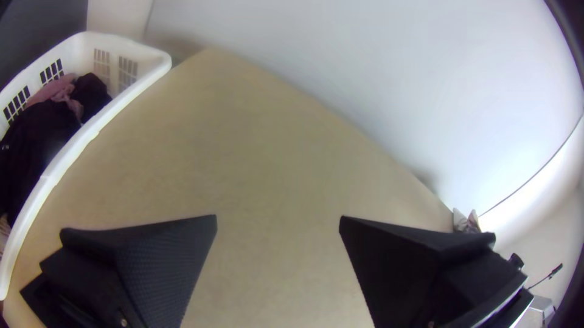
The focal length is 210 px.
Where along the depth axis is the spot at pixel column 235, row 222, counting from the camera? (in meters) Roughly 0.253 m.
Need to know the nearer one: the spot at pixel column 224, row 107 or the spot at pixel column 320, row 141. The closer one is the spot at pixel column 224, row 107.
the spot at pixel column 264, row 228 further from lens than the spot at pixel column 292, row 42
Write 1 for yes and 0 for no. 0
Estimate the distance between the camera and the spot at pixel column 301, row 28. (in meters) Roughly 0.492 m from the viewpoint.
